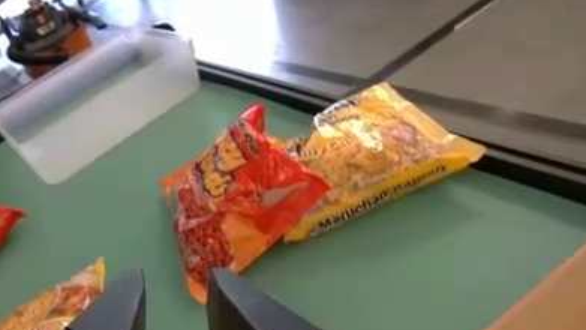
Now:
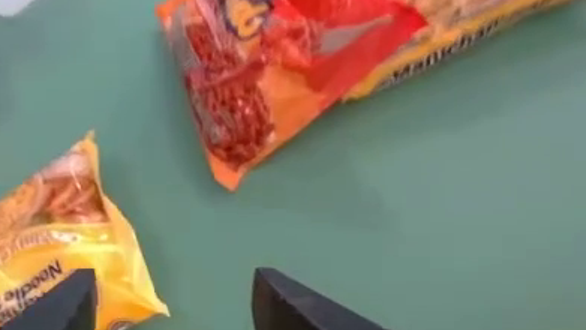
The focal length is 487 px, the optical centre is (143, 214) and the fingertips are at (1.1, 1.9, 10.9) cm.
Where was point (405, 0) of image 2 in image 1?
[319, 175]
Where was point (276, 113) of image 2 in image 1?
[235, 247]
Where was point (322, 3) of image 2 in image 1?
[264, 174]
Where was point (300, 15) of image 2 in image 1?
[251, 182]
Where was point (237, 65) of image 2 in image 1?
[208, 213]
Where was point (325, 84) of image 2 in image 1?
[269, 228]
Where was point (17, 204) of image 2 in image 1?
[39, 304]
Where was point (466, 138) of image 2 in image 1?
[369, 270]
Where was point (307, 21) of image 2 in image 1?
[255, 185]
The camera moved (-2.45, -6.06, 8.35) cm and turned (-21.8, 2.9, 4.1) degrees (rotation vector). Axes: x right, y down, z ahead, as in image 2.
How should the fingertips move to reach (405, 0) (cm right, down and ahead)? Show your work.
Match in image 1: (319, 175)
Lens distortion: small
Without the rotation = (319, 175) rotated by (21.8, -2.9, -4.1) degrees = (299, -38)
Parallax in x = 299 − 405 = -106 px
Pixels from centre = 299 − 143 = 156 px
Depth = (focal length × move right − pixels from centre × move ahead) / parallax = (487 × (-2.45) − 156 × 8.35) / (-106) = (-1193.15 − 1302.6) / (-106) = -2495.75 / (-106) = 23.5 cm
Right of the camera ≈ 12.8 cm
Down from the camera ≈ -10.4 cm
Offset = (right, down, depth) − fingertips = (12.8, -10.4, 23.5) − (1.1, 1.9, 10.9) = (11.7, -12.3, 12.6) cm
Between the fingers? no
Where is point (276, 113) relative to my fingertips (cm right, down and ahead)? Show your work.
Match in image 1: (235, 247)
Lens distortion: small
Without the rotation = (235, 247) rotated by (21.8, -2.9, -4.1) degrees = (209, 51)
Parallax in x = 209 − 276 = -67 px
Pixels from centre = 209 − 143 = 66 px
Depth = (focal length × move right − pixels from centre × move ahead) / parallax = (487 × (-2.45) − 66 × 8.35) / (-67) = (-1193.15 − 551.1) / (-67) = -1744.25 / (-67) = 26.0 cm
Right of the camera = (x − centre x) × depth / focal length = (276 − 143) × 26.0 / 487 = 7.1 cm
Down from the camera = (y − centre y) × depth / focal length = (113 − 214) × 26.0 / 487 = -5.4 cm
Offset = (right, down, depth) − fingertips = (7.1, -5.4, 26.0) − (1.1, 1.9, 10.9) = (6.0, -7.3, 15.1) cm
Between the fingers? no
